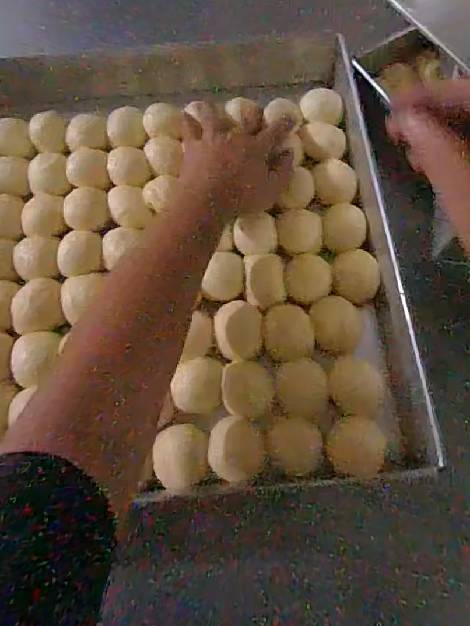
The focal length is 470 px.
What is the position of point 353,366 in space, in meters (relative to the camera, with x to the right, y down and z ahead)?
(0.099, 0.042, 0.394)

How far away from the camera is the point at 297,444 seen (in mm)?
379

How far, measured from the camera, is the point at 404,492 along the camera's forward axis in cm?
35.2

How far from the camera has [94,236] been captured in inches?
16.84

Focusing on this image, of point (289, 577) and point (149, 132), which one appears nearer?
point (289, 577)

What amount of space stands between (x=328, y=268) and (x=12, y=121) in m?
0.353

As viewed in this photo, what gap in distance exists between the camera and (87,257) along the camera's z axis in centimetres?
42.4

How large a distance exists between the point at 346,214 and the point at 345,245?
0.031 m

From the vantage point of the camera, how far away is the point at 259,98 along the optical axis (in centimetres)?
46.2

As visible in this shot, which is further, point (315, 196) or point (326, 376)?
point (315, 196)

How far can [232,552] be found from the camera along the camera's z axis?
37.1cm

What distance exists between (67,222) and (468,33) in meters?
0.376

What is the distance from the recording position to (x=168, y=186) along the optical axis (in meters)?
0.434

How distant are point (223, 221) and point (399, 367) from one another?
0.196 meters

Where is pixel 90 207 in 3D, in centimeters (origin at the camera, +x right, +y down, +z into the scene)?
(-13.6, -10.2, 43.4)

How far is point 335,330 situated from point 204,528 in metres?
0.182

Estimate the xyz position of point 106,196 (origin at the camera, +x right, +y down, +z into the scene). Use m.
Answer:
(-0.123, -0.114, 0.439)

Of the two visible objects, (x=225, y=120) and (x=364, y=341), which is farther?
(x=225, y=120)

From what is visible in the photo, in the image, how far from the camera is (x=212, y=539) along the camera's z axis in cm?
37.3

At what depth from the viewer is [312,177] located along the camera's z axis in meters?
0.438

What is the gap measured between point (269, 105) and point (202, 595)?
16.60 inches
